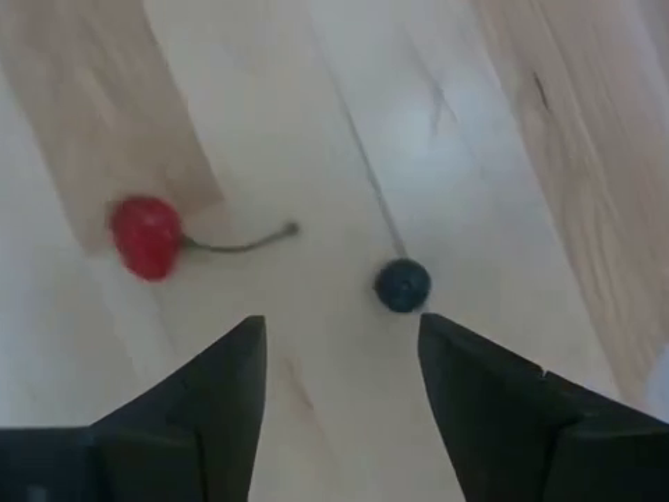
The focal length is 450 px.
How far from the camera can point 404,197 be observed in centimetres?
13.4

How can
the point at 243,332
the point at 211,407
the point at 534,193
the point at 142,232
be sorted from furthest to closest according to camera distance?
the point at 534,193 > the point at 142,232 > the point at 243,332 > the point at 211,407

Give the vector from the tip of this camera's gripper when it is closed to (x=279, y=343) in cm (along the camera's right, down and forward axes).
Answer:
(-1.9, 0.9, 2.5)

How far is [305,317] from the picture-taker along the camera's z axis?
5.31 inches

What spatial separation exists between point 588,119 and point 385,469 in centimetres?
12.0

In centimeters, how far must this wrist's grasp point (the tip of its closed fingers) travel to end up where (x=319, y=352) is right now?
2.9

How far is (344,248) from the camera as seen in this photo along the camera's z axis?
13.4 centimetres

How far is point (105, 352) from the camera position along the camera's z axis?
0.13 m

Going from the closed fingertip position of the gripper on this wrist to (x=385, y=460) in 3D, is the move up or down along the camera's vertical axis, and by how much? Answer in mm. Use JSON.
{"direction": "down", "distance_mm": 45}

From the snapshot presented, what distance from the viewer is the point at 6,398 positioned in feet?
0.43

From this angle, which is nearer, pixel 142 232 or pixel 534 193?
pixel 142 232

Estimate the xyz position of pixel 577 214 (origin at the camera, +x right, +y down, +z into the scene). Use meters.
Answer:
(0.071, -0.011, 0.137)

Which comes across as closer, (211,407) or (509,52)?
(211,407)

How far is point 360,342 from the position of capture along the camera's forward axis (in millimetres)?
136

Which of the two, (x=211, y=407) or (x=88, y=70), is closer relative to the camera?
(x=211, y=407)

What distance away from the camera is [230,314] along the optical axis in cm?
13.4

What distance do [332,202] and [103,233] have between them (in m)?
0.07

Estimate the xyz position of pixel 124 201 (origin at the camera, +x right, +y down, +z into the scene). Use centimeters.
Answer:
(-5.7, -1.3, 11.8)

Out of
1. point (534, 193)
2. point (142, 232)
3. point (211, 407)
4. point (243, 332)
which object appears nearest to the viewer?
point (211, 407)

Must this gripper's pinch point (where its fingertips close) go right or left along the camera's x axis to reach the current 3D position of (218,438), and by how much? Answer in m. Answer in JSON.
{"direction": "left", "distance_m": 0.019}

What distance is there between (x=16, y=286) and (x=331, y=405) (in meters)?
0.10

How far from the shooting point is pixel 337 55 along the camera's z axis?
13.1cm

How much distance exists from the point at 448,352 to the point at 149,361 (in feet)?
0.30

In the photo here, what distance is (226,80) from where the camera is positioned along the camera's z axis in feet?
0.43

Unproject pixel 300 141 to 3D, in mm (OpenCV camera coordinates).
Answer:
(-10, -32, 132)

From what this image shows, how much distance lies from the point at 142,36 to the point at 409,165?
0.09 meters

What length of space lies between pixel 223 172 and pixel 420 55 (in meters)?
0.07
